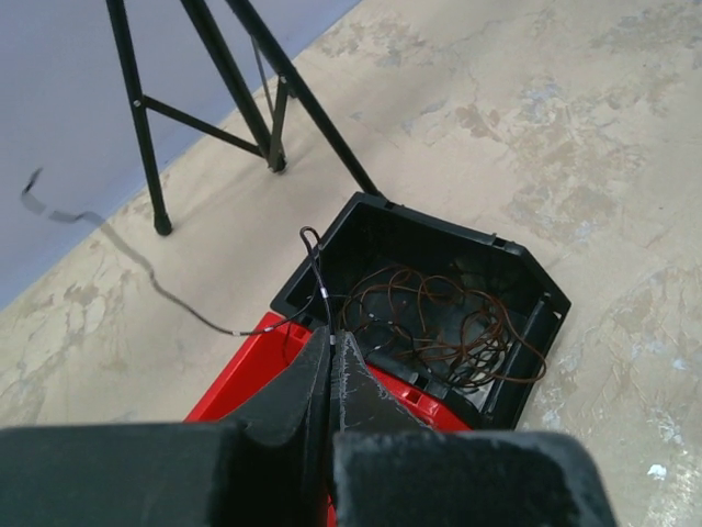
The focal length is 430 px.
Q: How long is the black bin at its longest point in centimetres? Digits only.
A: 16.7
